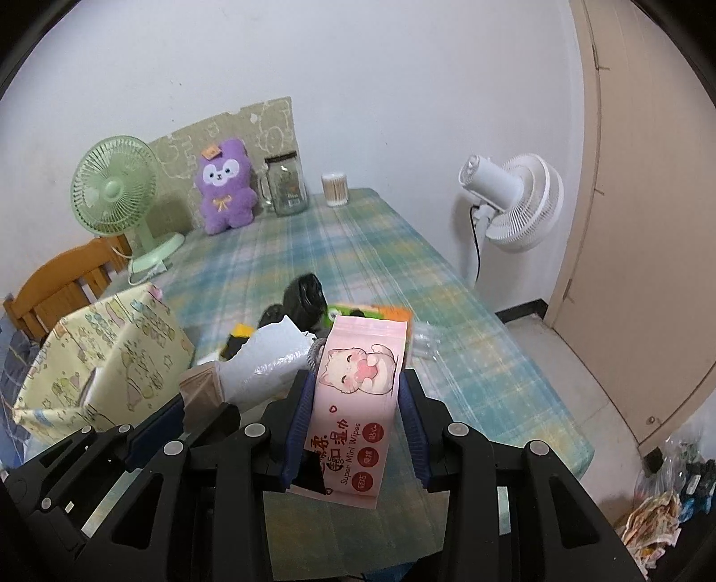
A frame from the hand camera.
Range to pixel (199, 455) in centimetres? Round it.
7 centimetres.
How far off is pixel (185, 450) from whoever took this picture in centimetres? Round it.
6 centimetres.
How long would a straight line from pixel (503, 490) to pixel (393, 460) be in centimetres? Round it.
8 centimetres.
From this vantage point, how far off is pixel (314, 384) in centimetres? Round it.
12 centimetres.
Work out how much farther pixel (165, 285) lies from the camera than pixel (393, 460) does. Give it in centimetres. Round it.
24 centimetres.
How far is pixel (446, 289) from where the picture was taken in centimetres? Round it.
31 centimetres.
